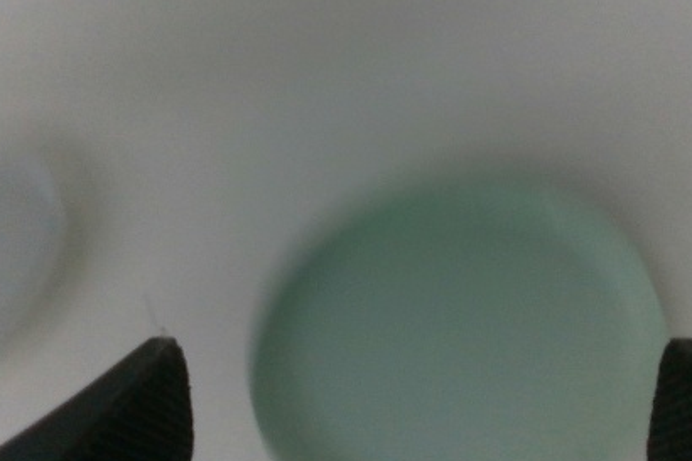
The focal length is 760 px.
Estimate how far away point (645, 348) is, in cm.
33.2
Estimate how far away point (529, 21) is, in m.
0.47
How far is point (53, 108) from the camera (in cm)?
53.9
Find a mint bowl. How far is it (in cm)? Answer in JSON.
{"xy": [461, 333], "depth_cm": 36.0}
